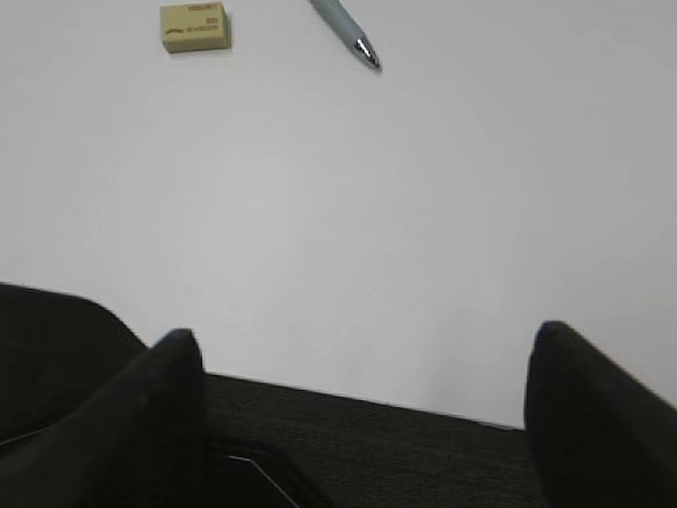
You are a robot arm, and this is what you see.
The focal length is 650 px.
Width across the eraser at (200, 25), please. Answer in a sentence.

I'd say 1in.

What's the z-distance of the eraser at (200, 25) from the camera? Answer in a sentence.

It's roughly 13in from the lens.

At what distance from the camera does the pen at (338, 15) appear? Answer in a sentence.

That's 13in.

